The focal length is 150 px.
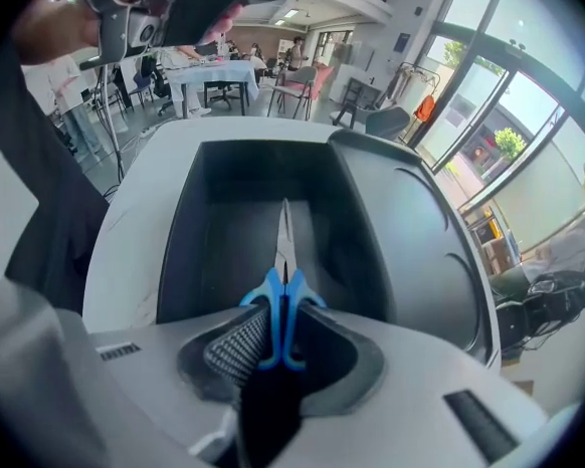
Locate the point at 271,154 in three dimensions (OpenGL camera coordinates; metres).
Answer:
(-0.020, 0.081, -0.141)

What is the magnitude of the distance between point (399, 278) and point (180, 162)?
284 millimetres

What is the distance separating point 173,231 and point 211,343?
71 mm

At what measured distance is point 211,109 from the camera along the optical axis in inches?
64.97

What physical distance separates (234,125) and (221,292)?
0.290 metres

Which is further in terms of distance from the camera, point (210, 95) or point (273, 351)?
point (210, 95)

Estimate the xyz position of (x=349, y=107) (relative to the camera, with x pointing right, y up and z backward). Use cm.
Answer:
(48.3, 104.1, -99.5)

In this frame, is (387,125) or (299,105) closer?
(387,125)

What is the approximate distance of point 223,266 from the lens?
0.434 feet

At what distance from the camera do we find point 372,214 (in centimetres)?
10.4

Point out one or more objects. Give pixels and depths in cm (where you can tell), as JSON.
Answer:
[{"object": "black container", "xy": [204, 223], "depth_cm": 13.9}, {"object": "scissors", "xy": [282, 272]}]

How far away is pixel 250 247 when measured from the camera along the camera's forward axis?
0.144m

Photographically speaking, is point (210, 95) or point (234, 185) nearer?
point (234, 185)

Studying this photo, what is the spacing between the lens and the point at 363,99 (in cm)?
232.0

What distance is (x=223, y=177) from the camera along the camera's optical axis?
15.1 centimetres

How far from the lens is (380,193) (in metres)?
0.116

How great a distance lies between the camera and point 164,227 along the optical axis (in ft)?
0.436

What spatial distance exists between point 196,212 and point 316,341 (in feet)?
0.449
